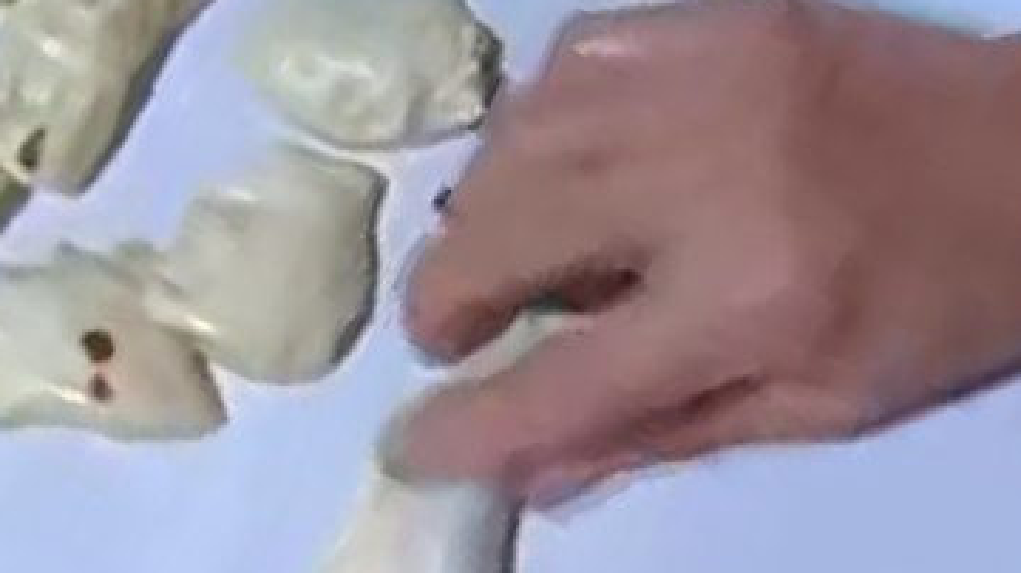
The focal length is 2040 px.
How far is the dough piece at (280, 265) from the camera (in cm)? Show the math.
Edges: (283, 144), (283, 388)
Physical span ≈ 4.9 cm
Span in the image = 388 − 144 = 244 px
Depth = focal length × physical span / span in the image = 2040 × 4.9 / 244 = 41.0 cm
